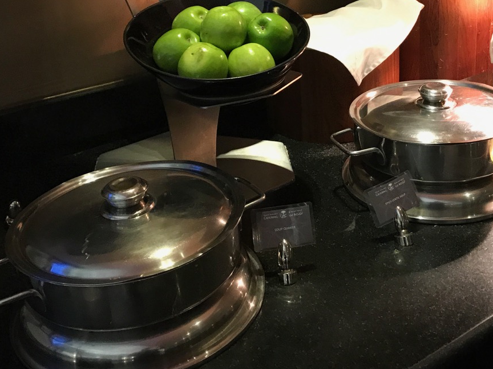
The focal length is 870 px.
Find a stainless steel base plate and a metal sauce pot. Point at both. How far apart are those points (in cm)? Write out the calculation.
Stainless steel base plate: at (140, 343), depth ≈ 112.0 cm
Metal sauce pot: at (128, 244), depth ≈ 112.7 cm
Gap in the image plane ≈ 12.8 cm
Depth gap = 112.7 - 112.0 = 0.7 cm
Distance = √(gap in the image plane² + depth gap²) = √(12.8² + 0.7²) = 12.8 cm
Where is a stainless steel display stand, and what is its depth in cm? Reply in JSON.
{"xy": [177, 104], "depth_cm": 139.1}
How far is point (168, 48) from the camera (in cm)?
127.8
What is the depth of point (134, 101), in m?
1.64
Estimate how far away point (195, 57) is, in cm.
125.0
